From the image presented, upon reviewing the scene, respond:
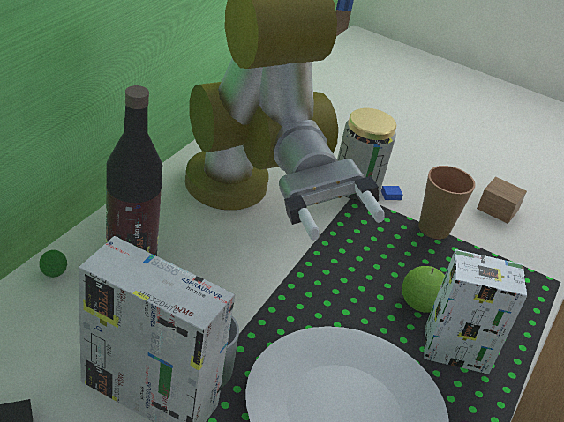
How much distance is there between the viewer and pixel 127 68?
4.128ft

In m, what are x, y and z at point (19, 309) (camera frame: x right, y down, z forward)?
(-0.363, 0.137, 1.056)

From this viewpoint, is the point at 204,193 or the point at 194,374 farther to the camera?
the point at 204,193

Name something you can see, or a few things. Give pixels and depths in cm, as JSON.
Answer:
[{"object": "cup", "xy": [444, 202], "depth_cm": 125.6}, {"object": "ball", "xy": [53, 263], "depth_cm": 108.8}, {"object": "bottle", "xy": [134, 179], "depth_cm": 101.3}, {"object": "box", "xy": [153, 335], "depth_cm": 85.3}]

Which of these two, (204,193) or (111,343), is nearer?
(111,343)

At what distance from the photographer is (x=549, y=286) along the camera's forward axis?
4.139 ft

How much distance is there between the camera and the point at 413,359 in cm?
106.7

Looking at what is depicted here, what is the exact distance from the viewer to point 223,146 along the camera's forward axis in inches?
48.15

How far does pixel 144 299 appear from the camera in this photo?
2.721 ft

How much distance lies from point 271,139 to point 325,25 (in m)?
0.199

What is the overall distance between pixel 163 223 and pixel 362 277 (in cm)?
32.9

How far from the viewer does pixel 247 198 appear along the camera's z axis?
1286 millimetres

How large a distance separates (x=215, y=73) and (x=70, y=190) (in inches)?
16.80

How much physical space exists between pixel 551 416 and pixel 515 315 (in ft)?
4.311

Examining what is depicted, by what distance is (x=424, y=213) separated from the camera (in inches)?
51.14

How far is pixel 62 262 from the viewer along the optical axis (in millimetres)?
1096

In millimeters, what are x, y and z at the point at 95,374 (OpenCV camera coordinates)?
(-231, 204, 952)

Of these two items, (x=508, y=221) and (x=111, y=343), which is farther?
(x=508, y=221)
